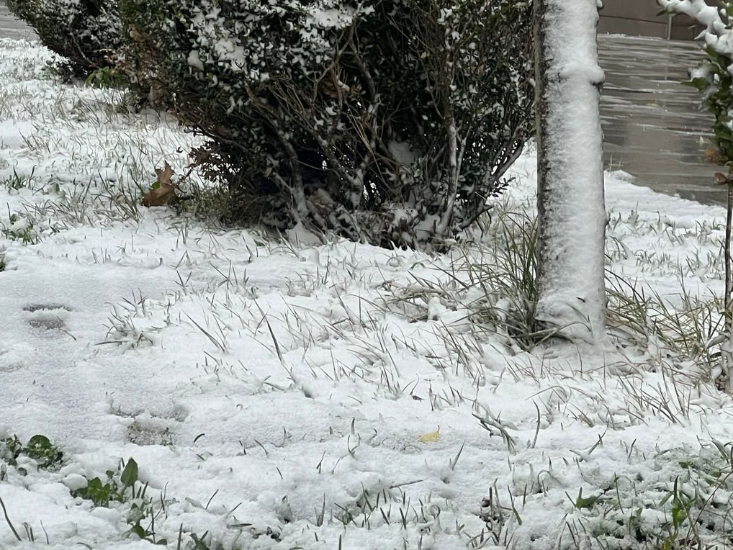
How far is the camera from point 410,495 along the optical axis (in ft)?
9.85

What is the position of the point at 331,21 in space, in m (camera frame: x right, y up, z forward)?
(-0.14, 1.01, 5.09)

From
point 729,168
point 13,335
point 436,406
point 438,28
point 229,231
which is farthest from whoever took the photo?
point 229,231

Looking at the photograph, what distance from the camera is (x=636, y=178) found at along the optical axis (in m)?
8.18

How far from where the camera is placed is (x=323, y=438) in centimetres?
337

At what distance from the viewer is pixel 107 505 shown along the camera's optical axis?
2.94 m

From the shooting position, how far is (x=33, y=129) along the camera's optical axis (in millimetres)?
9516

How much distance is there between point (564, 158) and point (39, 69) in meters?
11.3

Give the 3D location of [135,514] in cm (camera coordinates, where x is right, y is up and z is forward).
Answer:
(-52, -53, 288)

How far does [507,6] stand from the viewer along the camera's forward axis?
5.07 metres

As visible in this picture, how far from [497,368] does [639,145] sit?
6.13 meters

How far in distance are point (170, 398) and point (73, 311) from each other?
111 centimetres

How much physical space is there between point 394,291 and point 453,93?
97 cm

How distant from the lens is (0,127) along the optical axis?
32.0 ft

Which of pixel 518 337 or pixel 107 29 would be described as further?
pixel 107 29

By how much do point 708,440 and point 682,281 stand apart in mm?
1748

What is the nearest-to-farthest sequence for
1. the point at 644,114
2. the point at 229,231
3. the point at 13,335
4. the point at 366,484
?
the point at 366,484 < the point at 13,335 < the point at 229,231 < the point at 644,114

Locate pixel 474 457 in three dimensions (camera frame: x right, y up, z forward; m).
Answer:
(0.27, -0.46, 3.21)

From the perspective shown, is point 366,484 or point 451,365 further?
point 451,365

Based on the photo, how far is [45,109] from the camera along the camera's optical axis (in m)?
10.7

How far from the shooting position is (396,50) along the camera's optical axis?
530 centimetres

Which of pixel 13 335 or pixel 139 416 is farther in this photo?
pixel 13 335

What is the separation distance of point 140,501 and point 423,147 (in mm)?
2908
